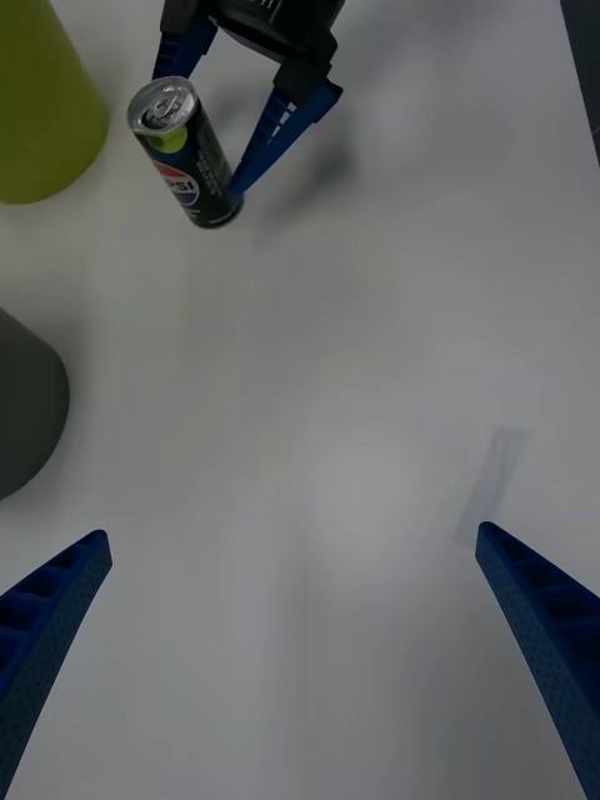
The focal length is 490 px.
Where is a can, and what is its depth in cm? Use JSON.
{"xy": [171, 123], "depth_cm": 31.5}
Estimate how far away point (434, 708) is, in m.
0.28
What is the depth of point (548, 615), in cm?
10.9
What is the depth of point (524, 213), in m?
0.37
